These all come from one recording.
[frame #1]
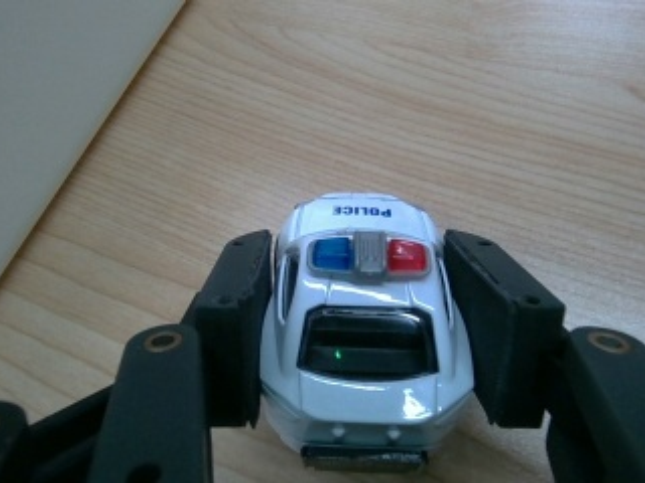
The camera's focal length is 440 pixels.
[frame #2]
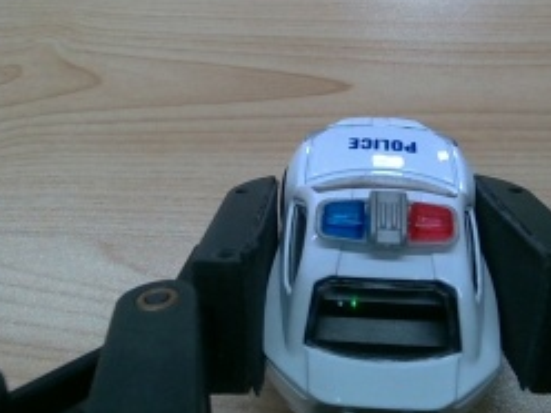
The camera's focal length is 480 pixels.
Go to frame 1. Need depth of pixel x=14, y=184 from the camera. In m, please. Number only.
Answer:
0.129
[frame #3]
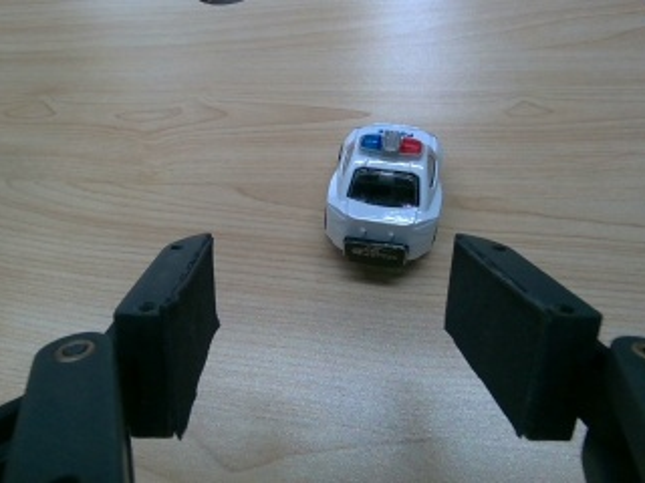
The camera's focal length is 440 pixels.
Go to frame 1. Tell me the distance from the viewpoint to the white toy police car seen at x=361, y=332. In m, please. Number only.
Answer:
0.072
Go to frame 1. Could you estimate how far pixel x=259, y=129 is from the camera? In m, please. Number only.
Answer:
0.146
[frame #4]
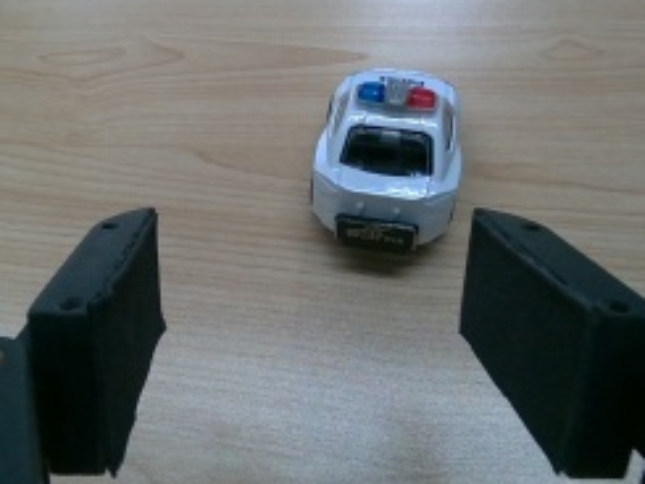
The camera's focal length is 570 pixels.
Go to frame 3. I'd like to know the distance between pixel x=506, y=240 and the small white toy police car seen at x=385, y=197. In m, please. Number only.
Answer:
0.054
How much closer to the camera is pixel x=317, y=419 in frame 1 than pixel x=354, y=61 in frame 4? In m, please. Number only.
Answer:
0.149
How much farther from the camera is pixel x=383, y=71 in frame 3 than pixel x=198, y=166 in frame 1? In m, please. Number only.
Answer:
0.090
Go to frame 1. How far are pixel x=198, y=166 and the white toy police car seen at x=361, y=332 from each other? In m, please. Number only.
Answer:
0.095
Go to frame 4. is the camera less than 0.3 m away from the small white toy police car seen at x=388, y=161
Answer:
yes
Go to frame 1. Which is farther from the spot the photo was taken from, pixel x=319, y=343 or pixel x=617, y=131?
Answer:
pixel x=617, y=131
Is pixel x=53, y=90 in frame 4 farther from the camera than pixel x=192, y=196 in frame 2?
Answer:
yes
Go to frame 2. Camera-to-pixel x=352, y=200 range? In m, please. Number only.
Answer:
0.065
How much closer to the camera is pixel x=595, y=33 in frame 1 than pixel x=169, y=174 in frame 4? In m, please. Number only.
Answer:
0.047
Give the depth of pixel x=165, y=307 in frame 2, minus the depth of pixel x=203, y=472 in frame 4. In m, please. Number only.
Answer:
-0.072
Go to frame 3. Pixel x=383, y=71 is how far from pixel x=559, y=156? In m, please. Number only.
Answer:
0.096
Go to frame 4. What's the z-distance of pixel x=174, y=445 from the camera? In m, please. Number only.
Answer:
0.143
